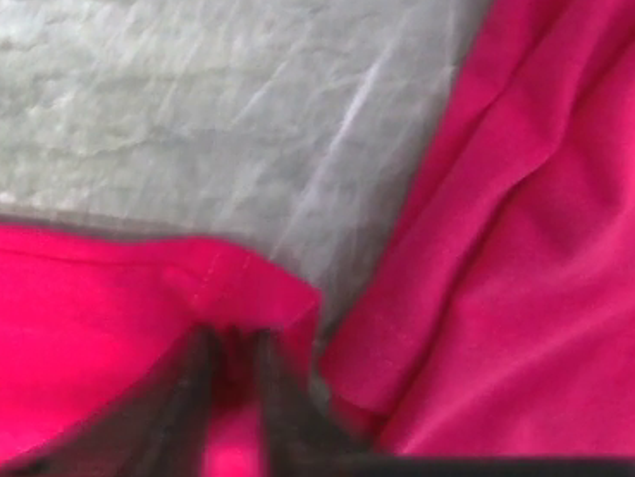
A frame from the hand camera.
Find the distance between point <245, 214> and the camera. Roughly is fine. Reply in plain English.
Answer: The estimated depth of point <245, 214> from the camera is 14 centimetres.
Which of point <362, 359> and point <93, 450> is at the front, depth-wise? Reply in plain English.
Answer: Between point <93, 450> and point <362, 359>, the nearer to the camera turns out to be point <93, 450>.
Estimate depth: point <446, 250>. Roughly is fine. Reply in plain English.
Answer: The distance between the lens and point <446, 250> is 15 centimetres.
is point <28, 429> further away than 6 centimetres from cam
Write 1 for yes and 0 for no.
Answer: 1
Between point <362, 359> and point <28, 429>, what's the distance? Roughly is fine. Reply in plain English.
Answer: Measured point to point, point <362, 359> and point <28, 429> are 8 centimetres apart.
